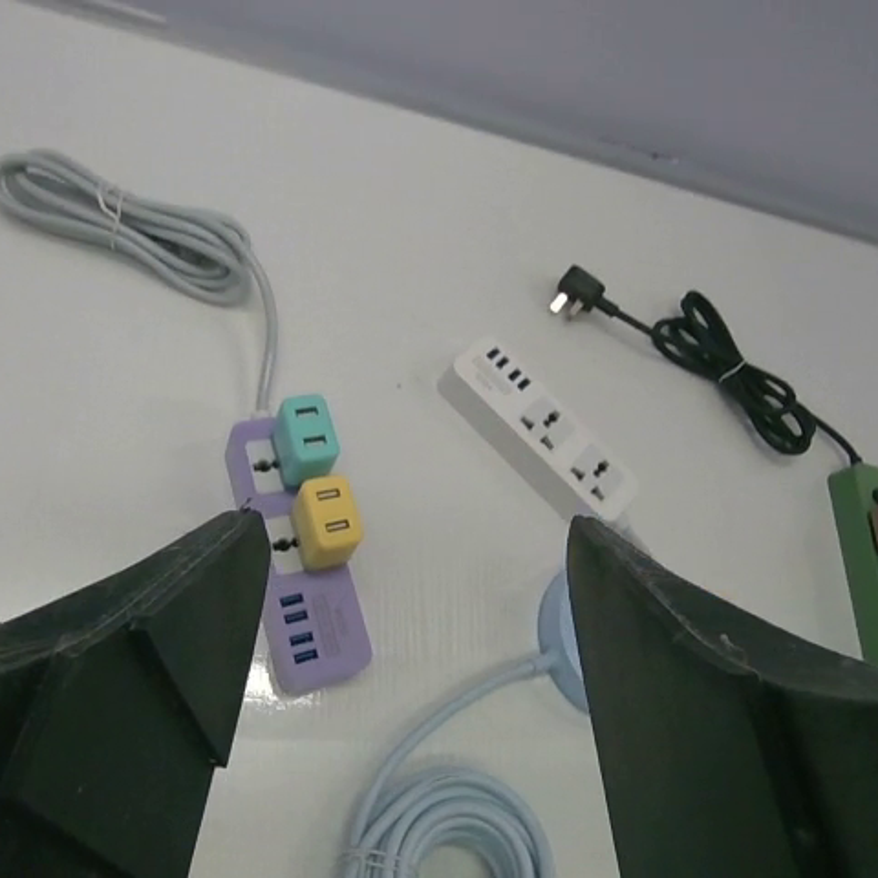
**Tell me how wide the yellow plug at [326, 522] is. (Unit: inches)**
1.4

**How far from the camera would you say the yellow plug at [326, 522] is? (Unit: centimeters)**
37.0

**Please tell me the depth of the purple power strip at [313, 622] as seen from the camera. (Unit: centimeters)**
39.0

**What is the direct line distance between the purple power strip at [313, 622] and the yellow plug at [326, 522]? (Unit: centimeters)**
6.1

